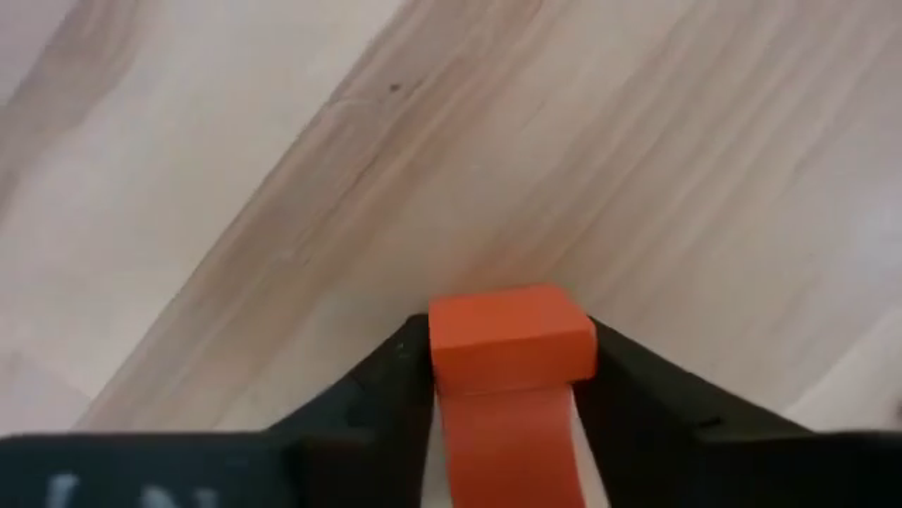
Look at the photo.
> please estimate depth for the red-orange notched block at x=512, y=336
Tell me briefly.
Approximately 8.0 cm.
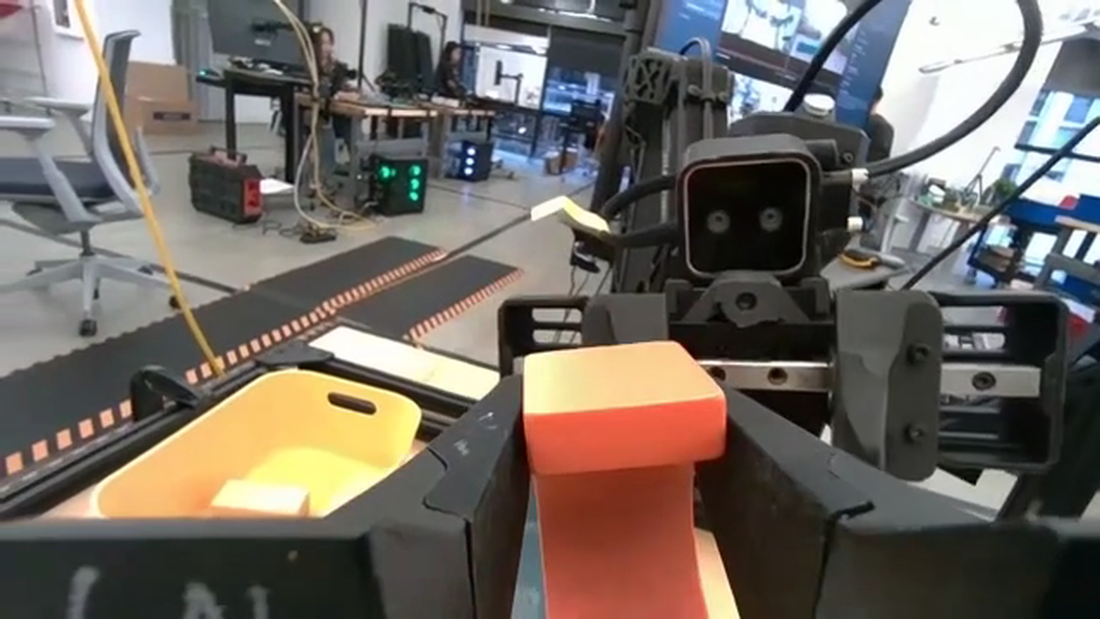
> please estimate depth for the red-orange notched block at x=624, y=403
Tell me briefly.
Approximately 8.1 cm.
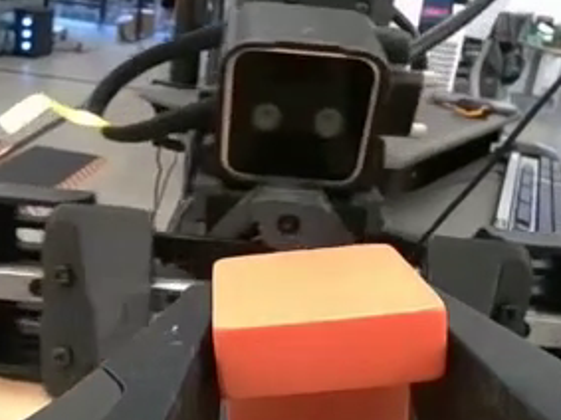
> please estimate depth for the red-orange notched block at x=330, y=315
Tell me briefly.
Approximately 8.2 cm.
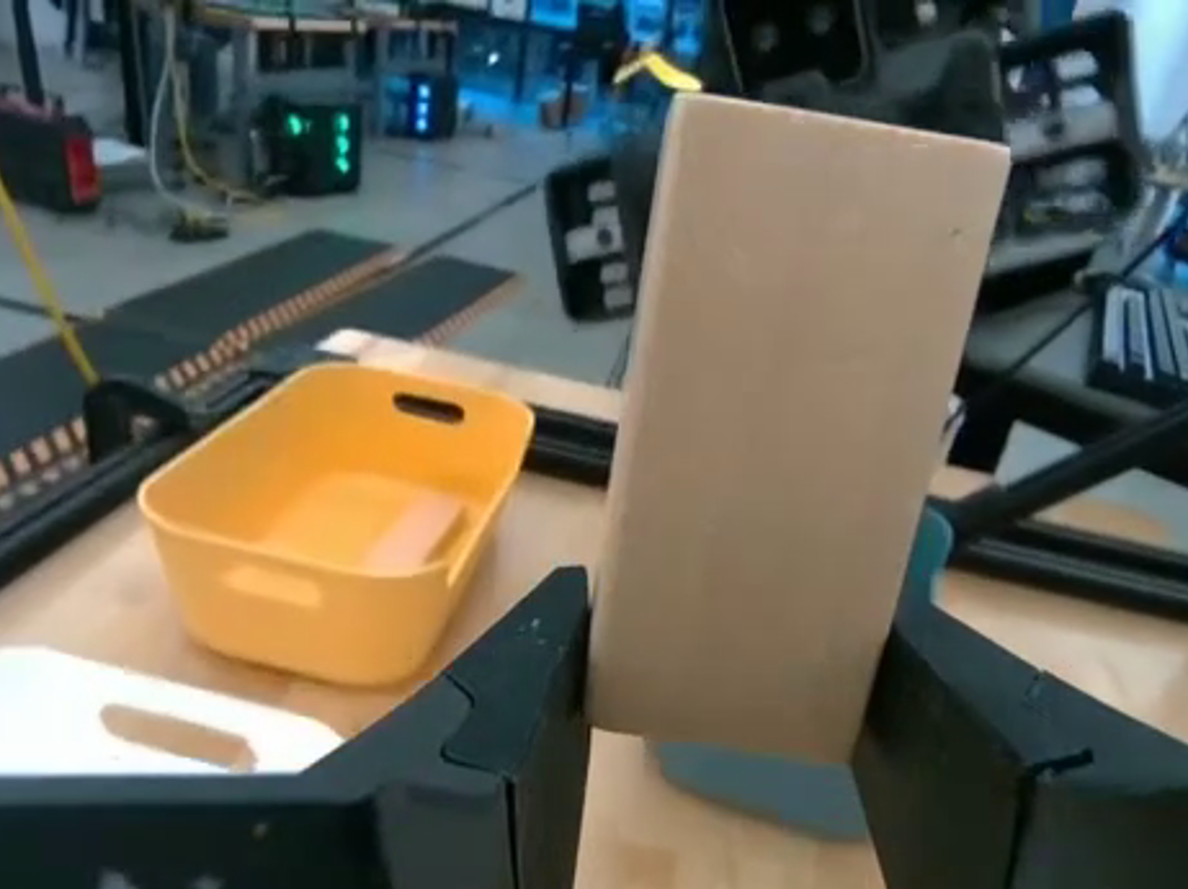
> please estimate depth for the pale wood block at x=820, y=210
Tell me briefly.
Approximately 7.6 cm.
